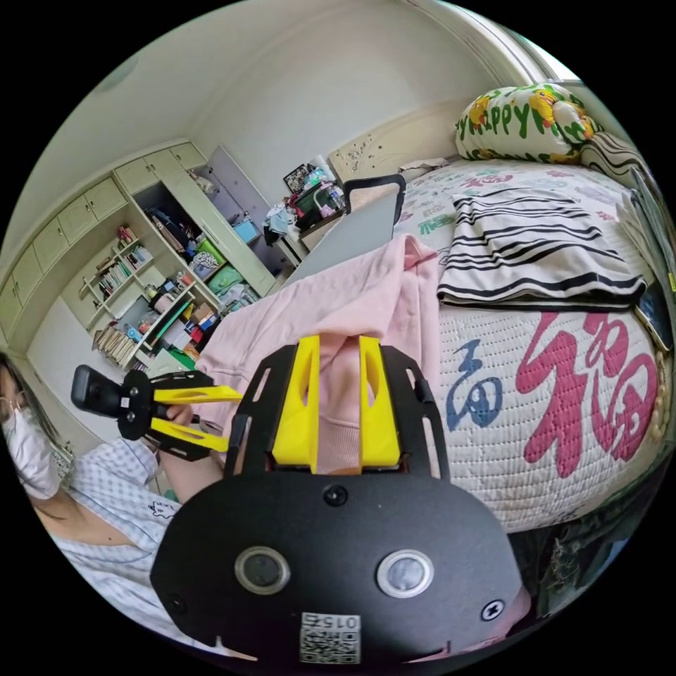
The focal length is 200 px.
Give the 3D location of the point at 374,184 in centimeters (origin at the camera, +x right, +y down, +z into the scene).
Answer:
(33.8, -135.3, 140.1)

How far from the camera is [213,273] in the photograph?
2.197 m

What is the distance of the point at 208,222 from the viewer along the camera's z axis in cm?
205.9

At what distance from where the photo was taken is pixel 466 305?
0.220 meters

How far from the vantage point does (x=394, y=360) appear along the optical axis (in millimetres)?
98

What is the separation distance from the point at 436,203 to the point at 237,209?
10.466 feet

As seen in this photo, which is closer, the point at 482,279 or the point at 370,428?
the point at 370,428

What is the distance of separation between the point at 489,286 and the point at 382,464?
0.267 m

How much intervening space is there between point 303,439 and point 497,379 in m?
0.183

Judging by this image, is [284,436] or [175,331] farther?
[175,331]

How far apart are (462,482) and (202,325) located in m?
2.682

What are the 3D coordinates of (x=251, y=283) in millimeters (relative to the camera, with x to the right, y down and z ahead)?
(-1204, -795, 2592)

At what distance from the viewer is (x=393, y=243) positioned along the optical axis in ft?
1.018

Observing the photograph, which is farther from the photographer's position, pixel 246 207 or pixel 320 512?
pixel 246 207

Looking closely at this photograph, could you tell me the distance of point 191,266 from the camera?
1.965 meters

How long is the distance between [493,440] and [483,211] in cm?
42.7

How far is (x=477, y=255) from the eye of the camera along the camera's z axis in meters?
0.258

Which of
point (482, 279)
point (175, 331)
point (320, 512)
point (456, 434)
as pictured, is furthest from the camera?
point (175, 331)

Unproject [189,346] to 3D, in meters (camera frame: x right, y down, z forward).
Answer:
(-1.893, 0.094, 2.123)

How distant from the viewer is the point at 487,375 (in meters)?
0.156

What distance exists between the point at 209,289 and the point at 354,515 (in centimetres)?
270.7

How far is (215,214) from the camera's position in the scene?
84.13 inches

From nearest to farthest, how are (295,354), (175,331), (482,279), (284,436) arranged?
1. (284,436)
2. (295,354)
3. (482,279)
4. (175,331)
